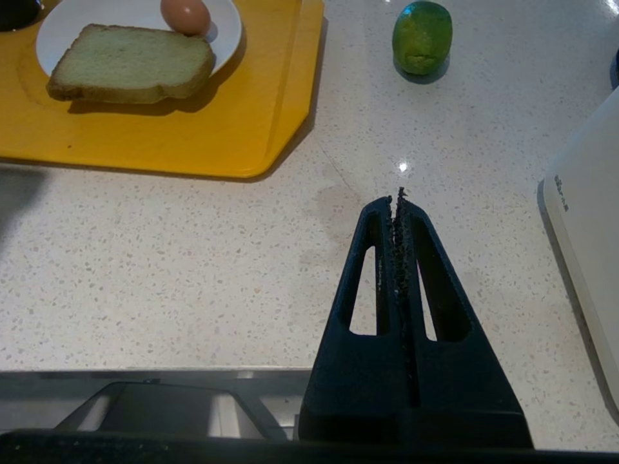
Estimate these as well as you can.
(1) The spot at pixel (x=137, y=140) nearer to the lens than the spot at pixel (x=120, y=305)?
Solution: no
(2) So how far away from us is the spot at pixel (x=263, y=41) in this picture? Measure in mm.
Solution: 477 mm
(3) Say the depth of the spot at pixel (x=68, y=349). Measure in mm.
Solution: 322 mm
